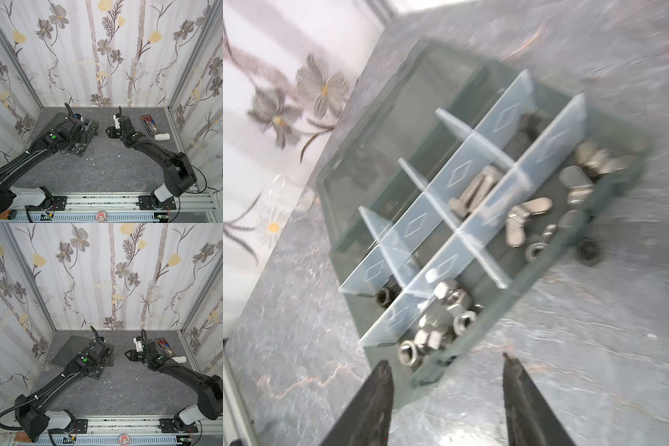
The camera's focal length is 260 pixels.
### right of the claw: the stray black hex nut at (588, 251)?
yes

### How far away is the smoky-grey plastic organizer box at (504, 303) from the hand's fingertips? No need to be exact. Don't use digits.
thirteen centimetres

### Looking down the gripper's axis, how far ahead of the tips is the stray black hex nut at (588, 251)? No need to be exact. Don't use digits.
thirteen centimetres

